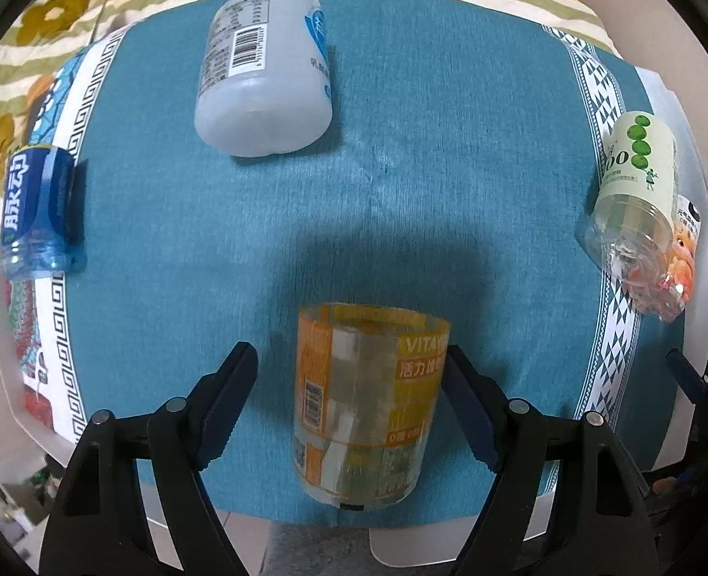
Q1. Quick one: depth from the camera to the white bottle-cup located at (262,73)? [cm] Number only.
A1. 7.7

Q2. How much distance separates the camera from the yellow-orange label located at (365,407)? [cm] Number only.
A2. 8.7

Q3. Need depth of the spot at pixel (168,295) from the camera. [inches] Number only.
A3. 5.6

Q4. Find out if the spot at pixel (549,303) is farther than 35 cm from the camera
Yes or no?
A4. No.

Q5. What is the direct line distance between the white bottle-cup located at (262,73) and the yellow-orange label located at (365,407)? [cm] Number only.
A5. 11.9

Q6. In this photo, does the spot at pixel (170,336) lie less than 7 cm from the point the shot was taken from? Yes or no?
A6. No.

